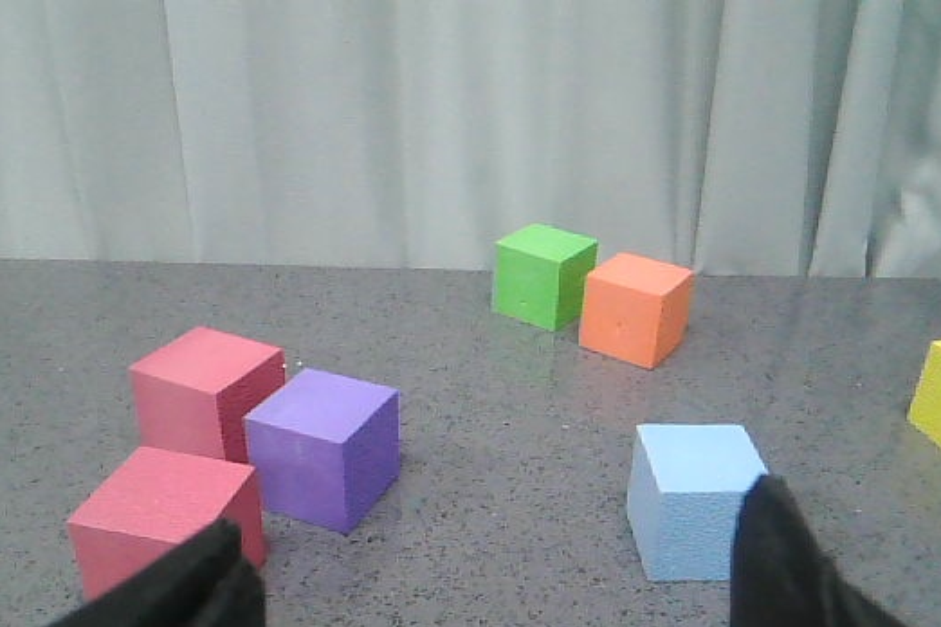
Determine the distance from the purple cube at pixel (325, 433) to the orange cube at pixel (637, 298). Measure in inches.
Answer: 10.6 in
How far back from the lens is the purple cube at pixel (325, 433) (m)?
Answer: 0.456 m
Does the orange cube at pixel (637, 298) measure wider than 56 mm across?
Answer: yes
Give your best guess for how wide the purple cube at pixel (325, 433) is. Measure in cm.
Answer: 9.1 cm
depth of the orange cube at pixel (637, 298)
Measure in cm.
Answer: 63.0 cm
